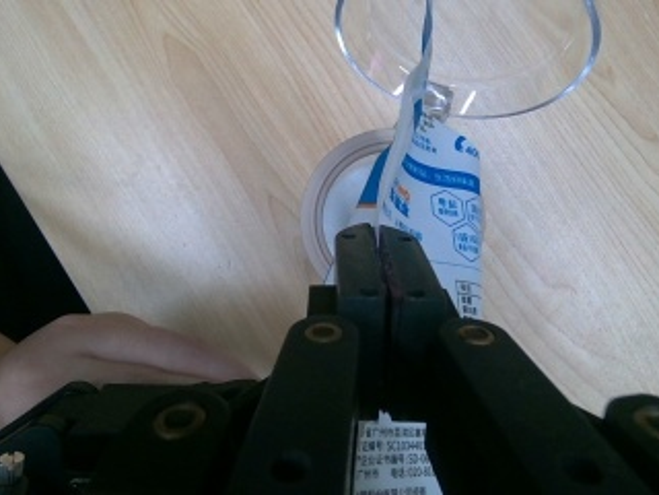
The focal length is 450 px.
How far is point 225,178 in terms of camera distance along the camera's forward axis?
288mm

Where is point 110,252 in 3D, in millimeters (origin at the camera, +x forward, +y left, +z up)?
(290, 142, -3)

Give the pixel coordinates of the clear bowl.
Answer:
(466, 52)

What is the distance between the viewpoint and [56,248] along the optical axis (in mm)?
292

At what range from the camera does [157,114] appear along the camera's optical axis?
0.953ft

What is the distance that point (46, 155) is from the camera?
0.293m

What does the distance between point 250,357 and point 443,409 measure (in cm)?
22.7

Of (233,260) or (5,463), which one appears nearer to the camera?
(5,463)

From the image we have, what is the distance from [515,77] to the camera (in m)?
0.280

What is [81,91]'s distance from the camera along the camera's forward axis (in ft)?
0.963

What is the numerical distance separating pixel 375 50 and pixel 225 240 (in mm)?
155

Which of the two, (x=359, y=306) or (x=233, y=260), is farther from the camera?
(x=233, y=260)

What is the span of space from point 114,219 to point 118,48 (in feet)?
0.368

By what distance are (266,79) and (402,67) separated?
87 mm

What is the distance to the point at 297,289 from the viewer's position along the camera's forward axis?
11.19 inches

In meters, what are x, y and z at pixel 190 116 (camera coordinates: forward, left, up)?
(0.290, 0.090, 0.085)

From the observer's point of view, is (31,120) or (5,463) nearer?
(5,463)

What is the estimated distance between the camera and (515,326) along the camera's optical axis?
277 mm
